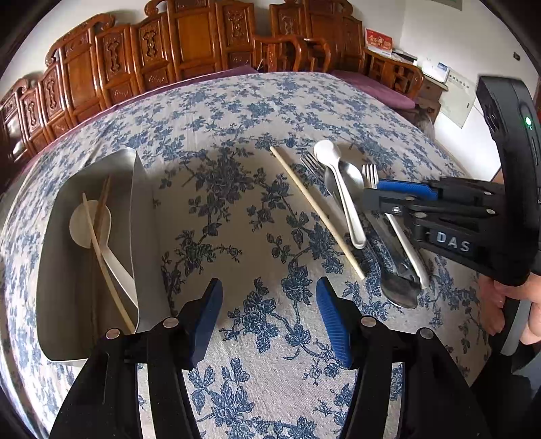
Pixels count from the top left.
the point at (303, 368)/the point at (190, 175) closer to camera ... point at (303, 368)
the point at (260, 179)/the point at (326, 360) closer to camera ... point at (326, 360)
the point at (324, 286)/the point at (280, 326) closer to camera ... point at (324, 286)
dist the point at (260, 179) to the point at (280, 326) (cm) ... 15.3
the point at (190, 175) ↔ the point at (326, 360) distance (cm) ... 23.1
depth reading for the point at (412, 133) (cm) ... 33.6
the point at (324, 286) / the point at (412, 133) distance (cm) ... 43.4
